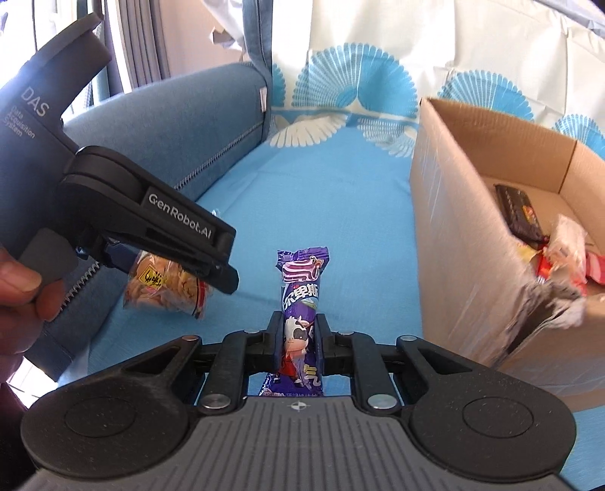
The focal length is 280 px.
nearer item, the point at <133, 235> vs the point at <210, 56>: The point at <133, 235>
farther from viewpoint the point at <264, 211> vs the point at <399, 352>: The point at <264, 211>
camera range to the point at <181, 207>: 11.6 cm
